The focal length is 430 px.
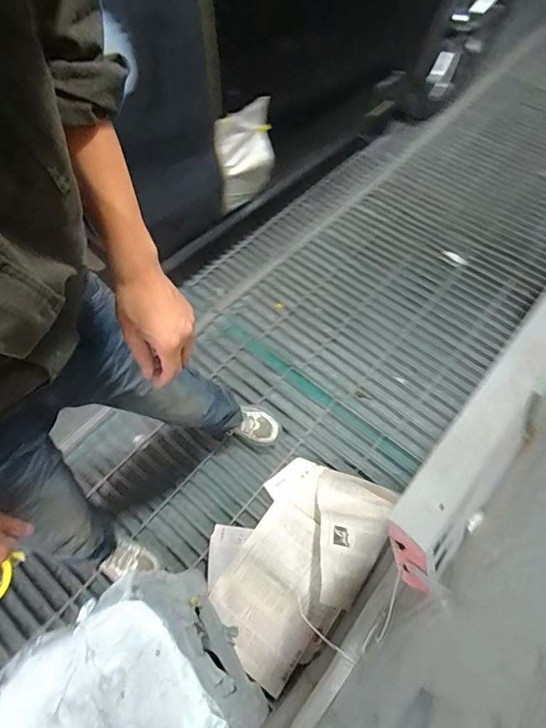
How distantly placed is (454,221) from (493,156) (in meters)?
0.59

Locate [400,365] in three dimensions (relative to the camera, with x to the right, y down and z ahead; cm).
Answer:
(45.2, 0.6, 153.1)

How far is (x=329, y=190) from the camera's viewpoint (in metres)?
2.06

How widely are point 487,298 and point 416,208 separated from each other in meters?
0.62

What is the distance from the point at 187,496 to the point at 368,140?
204.0 cm

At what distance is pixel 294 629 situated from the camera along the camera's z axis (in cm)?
105.7

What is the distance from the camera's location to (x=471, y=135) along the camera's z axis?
230.9cm

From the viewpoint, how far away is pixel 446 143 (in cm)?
227.6

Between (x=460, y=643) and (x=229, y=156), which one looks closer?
(x=460, y=643)

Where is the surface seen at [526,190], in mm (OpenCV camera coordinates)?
(1224, -839, 2090)

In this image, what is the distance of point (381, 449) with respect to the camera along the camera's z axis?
1.36m

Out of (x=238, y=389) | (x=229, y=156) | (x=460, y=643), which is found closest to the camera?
(x=460, y=643)

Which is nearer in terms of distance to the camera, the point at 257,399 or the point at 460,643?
the point at 460,643

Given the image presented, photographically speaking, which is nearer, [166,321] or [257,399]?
[166,321]

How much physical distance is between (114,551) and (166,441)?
35.3cm

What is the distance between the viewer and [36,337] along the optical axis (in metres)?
0.34

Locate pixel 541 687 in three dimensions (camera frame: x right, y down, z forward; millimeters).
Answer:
(175, 211, 281)

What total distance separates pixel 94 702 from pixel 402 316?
1430 millimetres

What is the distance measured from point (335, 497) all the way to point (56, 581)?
783 mm

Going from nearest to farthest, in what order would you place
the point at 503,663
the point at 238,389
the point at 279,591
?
the point at 503,663 → the point at 279,591 → the point at 238,389

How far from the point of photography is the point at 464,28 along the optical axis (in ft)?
6.73

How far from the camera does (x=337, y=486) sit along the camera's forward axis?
1.23 m

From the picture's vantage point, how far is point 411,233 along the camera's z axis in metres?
1.94
